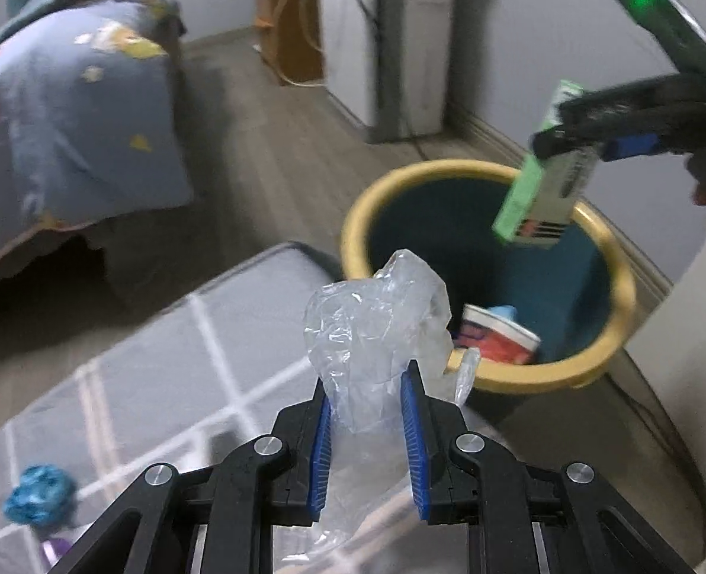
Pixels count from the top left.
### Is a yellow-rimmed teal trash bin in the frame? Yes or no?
yes

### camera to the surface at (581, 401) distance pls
roughly 0.442 metres

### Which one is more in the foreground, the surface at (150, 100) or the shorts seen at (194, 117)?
no shorts visible

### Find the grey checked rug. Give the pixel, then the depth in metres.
(147, 367), 0.261 metres

